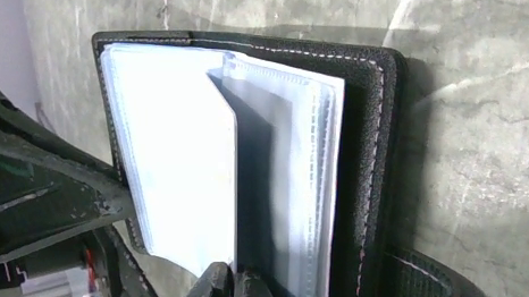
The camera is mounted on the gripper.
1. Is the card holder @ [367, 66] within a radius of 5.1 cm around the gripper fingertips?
no
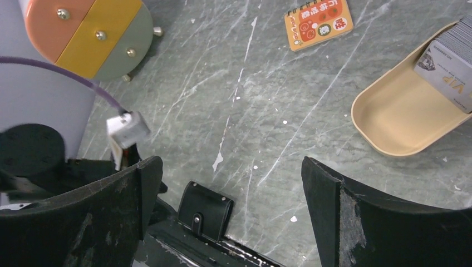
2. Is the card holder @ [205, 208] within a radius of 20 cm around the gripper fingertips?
no
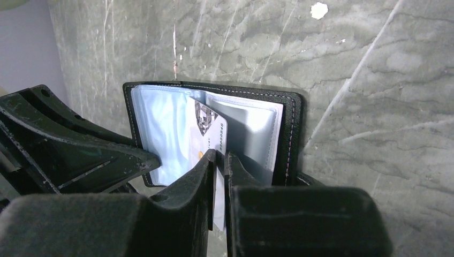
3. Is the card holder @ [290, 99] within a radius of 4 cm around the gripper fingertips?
no
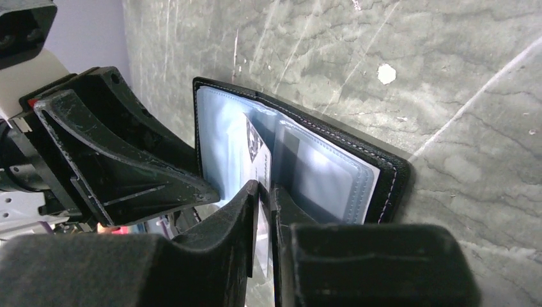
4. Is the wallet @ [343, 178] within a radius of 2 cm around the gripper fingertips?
no
